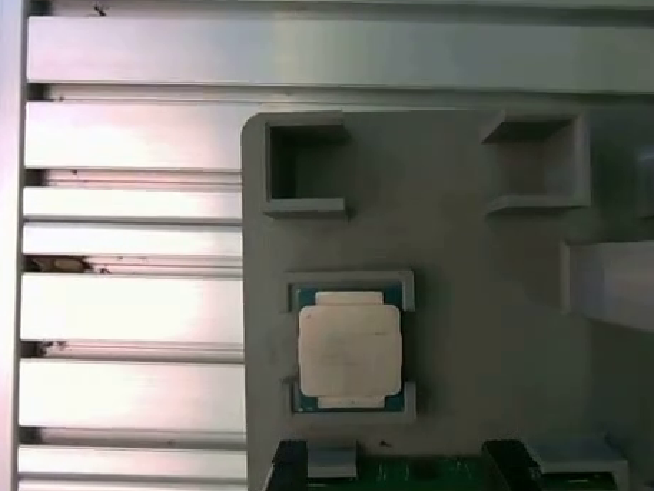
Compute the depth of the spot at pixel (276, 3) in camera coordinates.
26.2 cm
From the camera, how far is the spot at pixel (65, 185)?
26.9 cm
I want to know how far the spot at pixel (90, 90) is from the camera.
26.8 cm
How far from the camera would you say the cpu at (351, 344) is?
23.6 cm
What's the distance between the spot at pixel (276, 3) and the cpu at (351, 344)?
15.8 cm
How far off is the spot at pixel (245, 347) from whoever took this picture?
25.4 cm
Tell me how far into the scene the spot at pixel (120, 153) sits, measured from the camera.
26.6 cm
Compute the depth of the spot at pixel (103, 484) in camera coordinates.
26.6 cm
